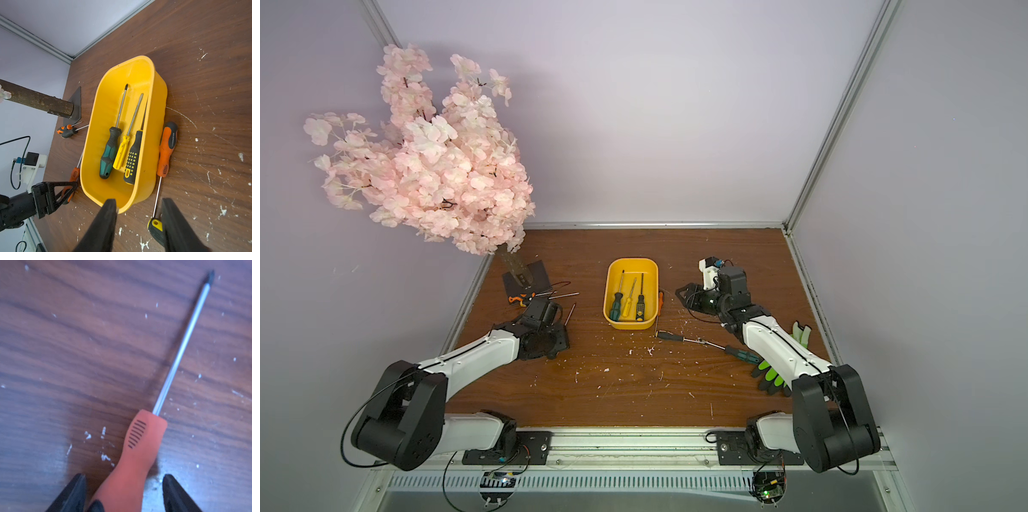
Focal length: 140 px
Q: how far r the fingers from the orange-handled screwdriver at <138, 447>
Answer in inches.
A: 1.2
